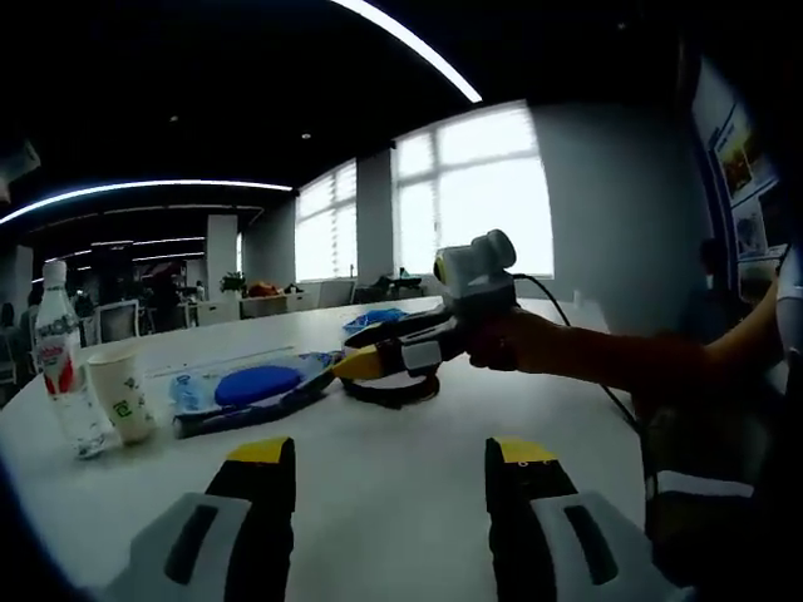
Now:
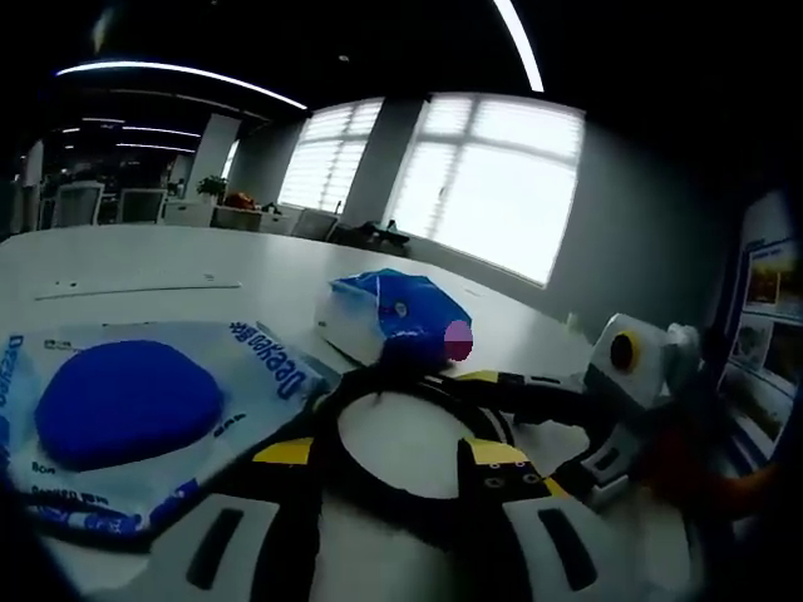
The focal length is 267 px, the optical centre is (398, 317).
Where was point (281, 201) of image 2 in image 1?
[299, 279]
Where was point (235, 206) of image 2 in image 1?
[259, 295]
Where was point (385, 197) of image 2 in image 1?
[390, 248]
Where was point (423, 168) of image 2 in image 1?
[412, 211]
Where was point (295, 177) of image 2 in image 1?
[304, 254]
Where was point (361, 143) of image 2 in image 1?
[352, 206]
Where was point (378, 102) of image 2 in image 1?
[351, 164]
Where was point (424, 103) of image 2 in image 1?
[391, 151]
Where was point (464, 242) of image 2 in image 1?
hidden
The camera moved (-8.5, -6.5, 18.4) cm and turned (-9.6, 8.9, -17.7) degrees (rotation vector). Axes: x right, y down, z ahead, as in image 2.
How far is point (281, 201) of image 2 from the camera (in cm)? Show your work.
Match in image 1: (299, 279)
Lens distortion: too large to triangulate
Depth ≈ 405.0 cm
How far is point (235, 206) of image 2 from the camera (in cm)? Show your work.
Match in image 1: (259, 295)
Lens distortion: too large to triangulate
Depth ≈ 256.1 cm
